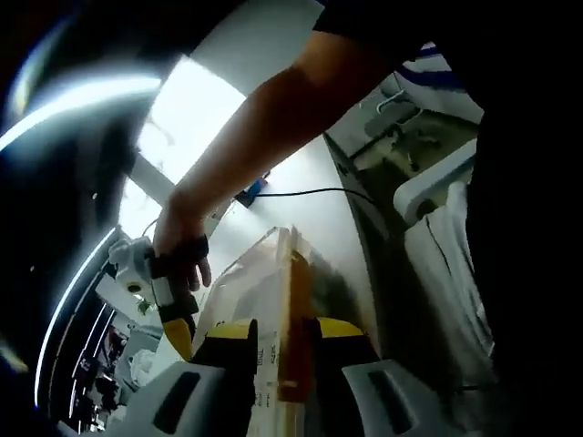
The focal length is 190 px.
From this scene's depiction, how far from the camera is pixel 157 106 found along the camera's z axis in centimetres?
184.2

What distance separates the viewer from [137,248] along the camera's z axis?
0.200 meters

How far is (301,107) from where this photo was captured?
0.516 ft

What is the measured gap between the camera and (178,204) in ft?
0.670

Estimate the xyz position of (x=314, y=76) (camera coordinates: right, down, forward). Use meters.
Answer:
(0.026, -0.150, 0.142)

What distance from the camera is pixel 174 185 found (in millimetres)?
2648

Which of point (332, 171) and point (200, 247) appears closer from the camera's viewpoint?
point (200, 247)

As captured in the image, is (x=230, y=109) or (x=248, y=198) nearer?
(x=248, y=198)

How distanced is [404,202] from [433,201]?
61 millimetres

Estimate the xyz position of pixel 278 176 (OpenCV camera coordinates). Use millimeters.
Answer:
(-48, -258, 881)

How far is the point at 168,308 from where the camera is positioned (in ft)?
0.533

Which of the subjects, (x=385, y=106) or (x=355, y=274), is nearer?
(x=355, y=274)

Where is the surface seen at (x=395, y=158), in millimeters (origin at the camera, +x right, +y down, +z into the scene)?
(996, -671, 1500)

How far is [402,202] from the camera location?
1.024 ft

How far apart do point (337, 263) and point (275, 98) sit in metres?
0.199

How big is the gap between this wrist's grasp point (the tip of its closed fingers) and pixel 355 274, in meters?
0.107

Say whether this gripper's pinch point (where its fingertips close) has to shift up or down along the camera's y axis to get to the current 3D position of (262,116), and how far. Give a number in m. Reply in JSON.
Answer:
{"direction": "up", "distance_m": 0.158}

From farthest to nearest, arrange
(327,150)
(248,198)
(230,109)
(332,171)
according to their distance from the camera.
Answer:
(230,109)
(248,198)
(327,150)
(332,171)

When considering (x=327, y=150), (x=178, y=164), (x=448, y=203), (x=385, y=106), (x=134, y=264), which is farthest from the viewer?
(x=178, y=164)

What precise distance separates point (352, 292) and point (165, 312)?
19.8 cm

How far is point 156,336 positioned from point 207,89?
260.7 cm

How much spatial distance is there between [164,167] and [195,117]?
1005 millimetres

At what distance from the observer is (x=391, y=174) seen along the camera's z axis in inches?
56.60

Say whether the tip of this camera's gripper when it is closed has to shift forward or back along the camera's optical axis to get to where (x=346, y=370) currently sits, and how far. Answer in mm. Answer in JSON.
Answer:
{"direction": "back", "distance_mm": 68}

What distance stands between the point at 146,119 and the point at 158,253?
10.313ft

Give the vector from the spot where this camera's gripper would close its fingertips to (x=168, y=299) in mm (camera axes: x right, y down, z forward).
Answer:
(-124, 21, 43)

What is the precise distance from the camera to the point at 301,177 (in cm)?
59.0
